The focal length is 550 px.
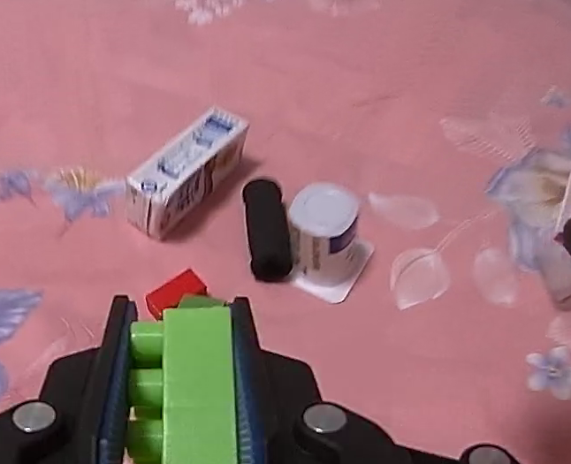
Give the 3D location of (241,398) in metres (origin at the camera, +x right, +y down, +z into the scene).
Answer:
(-0.007, 0.030, 0.093)

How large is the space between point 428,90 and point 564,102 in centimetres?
18.8

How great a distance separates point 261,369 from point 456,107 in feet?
1.79

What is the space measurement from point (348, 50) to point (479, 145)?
0.740 feet

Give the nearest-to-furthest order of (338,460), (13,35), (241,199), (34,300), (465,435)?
(338,460)
(465,435)
(34,300)
(241,199)
(13,35)

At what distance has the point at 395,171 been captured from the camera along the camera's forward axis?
497mm

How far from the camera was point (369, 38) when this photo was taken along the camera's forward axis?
686mm

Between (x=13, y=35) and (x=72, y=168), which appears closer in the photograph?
(x=72, y=168)

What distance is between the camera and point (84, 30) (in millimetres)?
673

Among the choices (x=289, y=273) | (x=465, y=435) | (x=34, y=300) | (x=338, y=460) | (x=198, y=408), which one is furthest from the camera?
(x=289, y=273)

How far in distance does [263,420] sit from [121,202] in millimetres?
382

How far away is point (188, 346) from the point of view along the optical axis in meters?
0.10

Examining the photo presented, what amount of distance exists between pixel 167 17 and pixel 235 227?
42.2 cm

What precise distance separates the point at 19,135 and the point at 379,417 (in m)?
0.43

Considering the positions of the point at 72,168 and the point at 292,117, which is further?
the point at 292,117

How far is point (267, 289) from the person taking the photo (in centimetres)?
40.1

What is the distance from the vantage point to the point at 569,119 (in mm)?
577

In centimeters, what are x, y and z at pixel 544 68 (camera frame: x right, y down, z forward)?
(36.7, -21.2, 66.6)

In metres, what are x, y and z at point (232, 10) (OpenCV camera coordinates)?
(-0.069, -0.318, 0.730)

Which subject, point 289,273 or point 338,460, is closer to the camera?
point 338,460

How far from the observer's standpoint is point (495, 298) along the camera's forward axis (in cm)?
39.7

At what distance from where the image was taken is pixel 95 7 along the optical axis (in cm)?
73.1

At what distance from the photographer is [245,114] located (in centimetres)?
54.9
